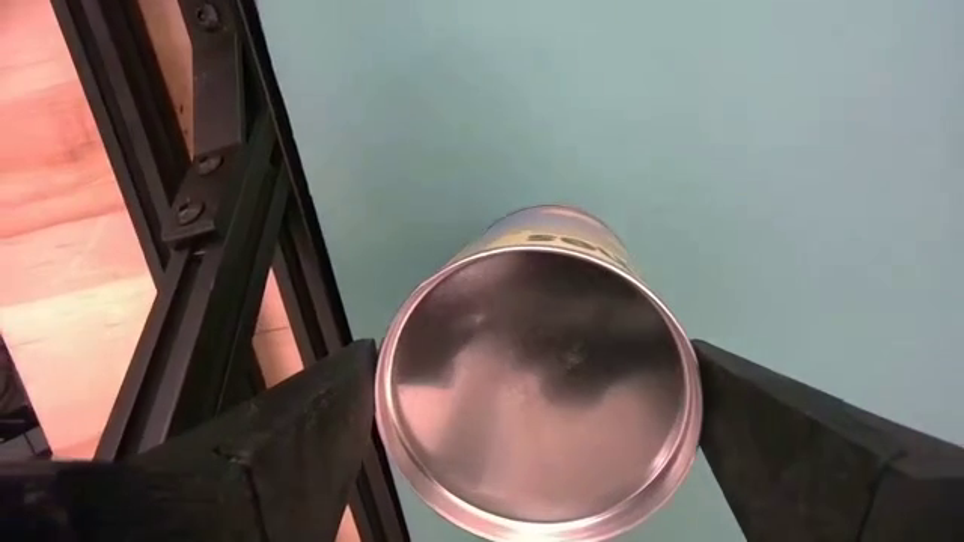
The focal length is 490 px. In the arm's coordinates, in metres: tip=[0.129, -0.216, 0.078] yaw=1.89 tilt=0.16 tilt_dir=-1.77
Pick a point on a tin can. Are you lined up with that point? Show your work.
Tin can: pixel (535, 395)
Where the gripper would land: (531, 360)
Error right in the image ≈ 0.001 m
Error up in the image ≈ -0.007 m
Image right, in the arm's axes = (cos(yaw), sin(yaw)) = (cos(1.89), sin(1.89)) = (-0.314, 0.949)
Image up, in the arm's axes = (-sin(yaw), cos(yaw)) = (-0.949, -0.314)
Move = error right × image right + error up × image up = 0.001 × (-0.314, 0.949) + (-0.007) × (-0.949, -0.314) = (0.006, 0.003) m
New position = tip + move = (0.129, -0.216) + (0.006, 0.003) = (0.135, -0.213) m
Length of the move = √(0.006² + 0.003²) = 0.007 m
Lined up (within 0.02 m)? 0.007 < 0.02, so yes
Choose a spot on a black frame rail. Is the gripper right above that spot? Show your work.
Black frame rail: pixel (228, 226)
Where the gripper would land: (531, 360)
Error right in the image ≈ -0.091 m
Error up in the image ≈ 0.024 m
Image right, in the arm's axes = (cos(yaw), sin(yaw)) = (cos(1.89), sin(1.89)) = (-0.314, 0.949)
Image up, in the arm's axes = (-sin(yaw), cos(yaw)) = (-0.949, -0.314)
Move = error right × image right + error up × image up = -0.091 × (-0.314, 0.949) + 0.024 × (-0.949, -0.314) = (0.006, -0.094) m
New position = tip + move = (0.129, -0.216) + (0.006, -0.094) = (0.135, -0.310) m
Length of the move = √(0.006² + (-0.094)²) = 0.094 m
Lined up (within 0.02 m)? 0.094 ≥ 0.02, so no
